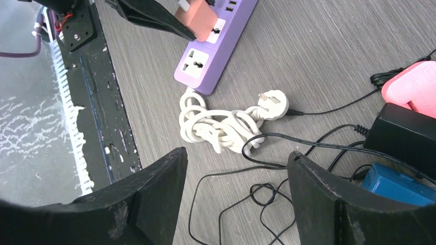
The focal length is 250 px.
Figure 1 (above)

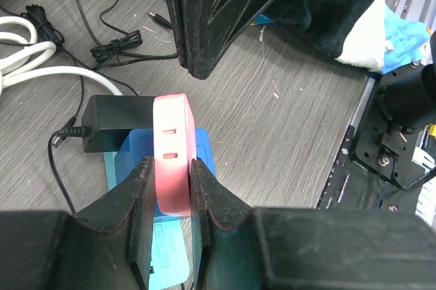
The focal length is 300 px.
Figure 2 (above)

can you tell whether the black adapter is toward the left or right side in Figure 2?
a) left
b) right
a)
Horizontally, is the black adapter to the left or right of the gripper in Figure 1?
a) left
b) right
b)
